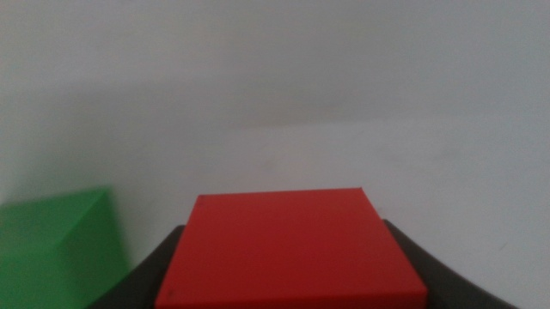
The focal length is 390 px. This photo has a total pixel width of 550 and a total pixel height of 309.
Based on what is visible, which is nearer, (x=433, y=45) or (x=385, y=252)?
(x=385, y=252)

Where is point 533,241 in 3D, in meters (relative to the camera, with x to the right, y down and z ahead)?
(0.127, 0.043, 0.194)

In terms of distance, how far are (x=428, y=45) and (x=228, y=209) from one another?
0.376 feet

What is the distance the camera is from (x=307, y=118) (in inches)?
6.66

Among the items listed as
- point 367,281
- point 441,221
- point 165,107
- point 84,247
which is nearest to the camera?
point 367,281

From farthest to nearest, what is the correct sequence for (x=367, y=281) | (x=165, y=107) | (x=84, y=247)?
(x=165, y=107) → (x=84, y=247) → (x=367, y=281)

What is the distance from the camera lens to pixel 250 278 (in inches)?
2.92

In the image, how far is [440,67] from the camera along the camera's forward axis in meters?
0.169

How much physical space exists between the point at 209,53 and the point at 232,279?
0.111 metres

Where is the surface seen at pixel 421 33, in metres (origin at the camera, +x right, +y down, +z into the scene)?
(0.060, -0.052, 0.165)

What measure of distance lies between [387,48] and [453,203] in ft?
0.265

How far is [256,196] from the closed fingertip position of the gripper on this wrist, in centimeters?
1.9

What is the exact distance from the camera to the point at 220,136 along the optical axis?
0.557ft

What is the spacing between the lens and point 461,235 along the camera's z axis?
0.191 meters

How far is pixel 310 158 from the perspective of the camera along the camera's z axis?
173 millimetres

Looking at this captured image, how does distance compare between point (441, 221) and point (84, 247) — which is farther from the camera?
point (441, 221)

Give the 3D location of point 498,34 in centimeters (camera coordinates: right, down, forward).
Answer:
(9.4, -5.2, 16.8)

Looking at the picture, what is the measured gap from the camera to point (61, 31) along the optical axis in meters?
0.157

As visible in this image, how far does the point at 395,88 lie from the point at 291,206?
0.282 feet

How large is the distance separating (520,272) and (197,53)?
19.1 cm

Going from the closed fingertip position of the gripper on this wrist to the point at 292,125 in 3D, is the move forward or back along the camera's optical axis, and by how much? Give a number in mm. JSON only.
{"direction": "forward", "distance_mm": 50}

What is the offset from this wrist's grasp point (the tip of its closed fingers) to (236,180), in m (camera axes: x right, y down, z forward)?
(-0.023, -0.018, 0.056)

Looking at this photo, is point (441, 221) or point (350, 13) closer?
point (350, 13)

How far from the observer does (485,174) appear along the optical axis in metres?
0.184

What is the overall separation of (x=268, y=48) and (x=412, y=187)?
9.2 cm

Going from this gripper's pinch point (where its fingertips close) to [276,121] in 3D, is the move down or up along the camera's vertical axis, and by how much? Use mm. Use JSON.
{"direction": "up", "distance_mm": 44}

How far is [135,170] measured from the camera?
17.3 cm
